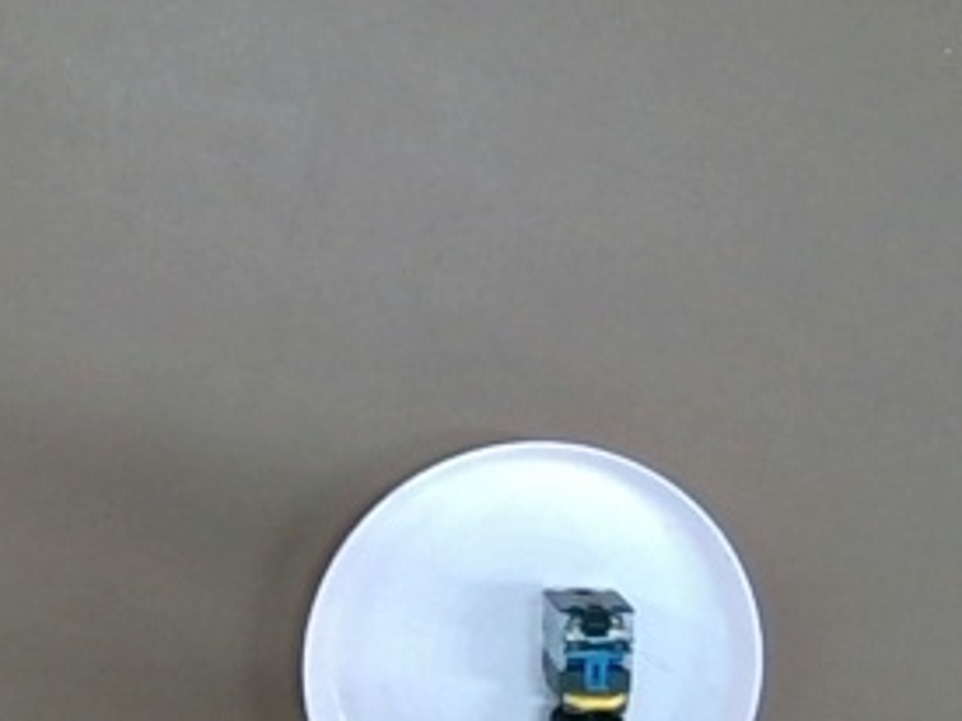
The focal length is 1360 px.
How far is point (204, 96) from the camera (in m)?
0.535
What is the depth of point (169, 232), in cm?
54.1
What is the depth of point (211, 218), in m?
0.540
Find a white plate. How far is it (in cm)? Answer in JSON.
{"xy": [425, 698], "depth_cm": 55.8}
